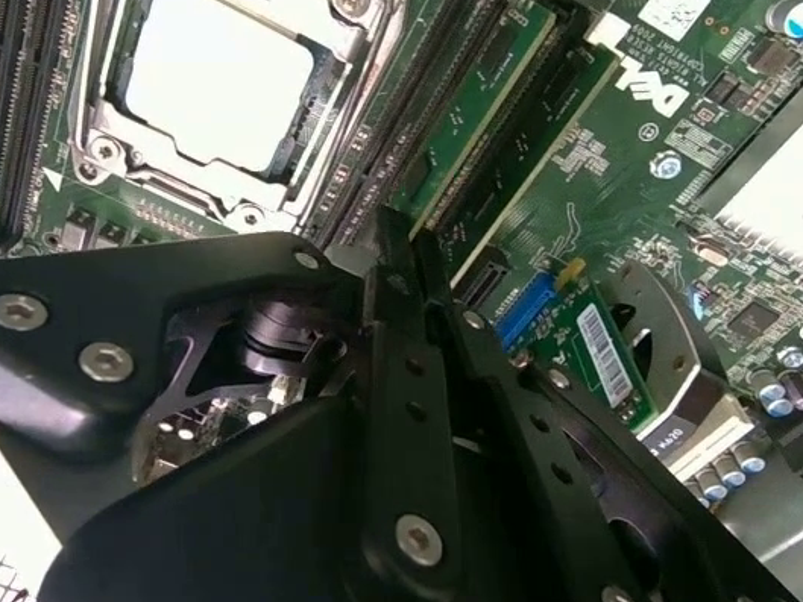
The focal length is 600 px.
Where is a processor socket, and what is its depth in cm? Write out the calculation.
Pixel: (251, 37)
Opposite edges: (102, 51), (372, 90)
Apparent span = sqrt((372 - 102)**2 + (90 - 51)**2) = 273 px
Physical span ~ 7.3 cm
Distance = focal length * physical span / apparent span = 600 * 7.3 / 273 = 16.0 cm
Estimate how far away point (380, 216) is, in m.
0.163
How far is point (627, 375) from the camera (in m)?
0.139
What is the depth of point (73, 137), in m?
0.176
